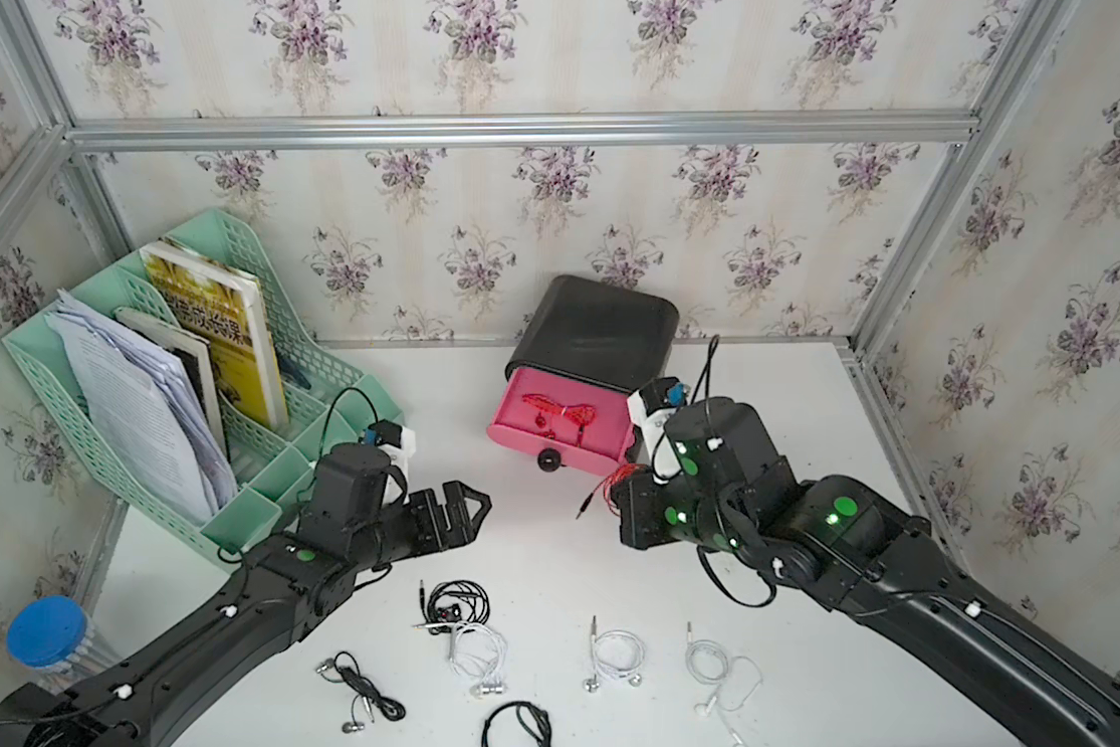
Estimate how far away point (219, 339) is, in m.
0.987
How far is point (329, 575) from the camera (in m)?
0.617
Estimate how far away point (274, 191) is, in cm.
105.4
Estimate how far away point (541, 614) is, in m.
0.926
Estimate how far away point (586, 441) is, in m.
0.944
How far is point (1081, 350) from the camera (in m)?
0.843
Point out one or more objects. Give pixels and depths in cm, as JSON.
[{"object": "yellow book", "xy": [223, 305], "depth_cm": 93.3}, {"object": "white earphones", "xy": [477, 652], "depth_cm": 89.7}, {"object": "dark thin book", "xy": [190, 350], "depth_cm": 92.9}, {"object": "green plastic file organizer", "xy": [326, 416], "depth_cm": 102.7}, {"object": "blue lidded shiny can", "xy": [40, 627], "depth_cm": 71.3}, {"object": "white paper stack", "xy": [137, 390], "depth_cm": 84.8}]
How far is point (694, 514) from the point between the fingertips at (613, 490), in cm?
15.8
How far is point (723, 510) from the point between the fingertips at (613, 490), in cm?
22.5
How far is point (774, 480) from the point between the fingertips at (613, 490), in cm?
22.6
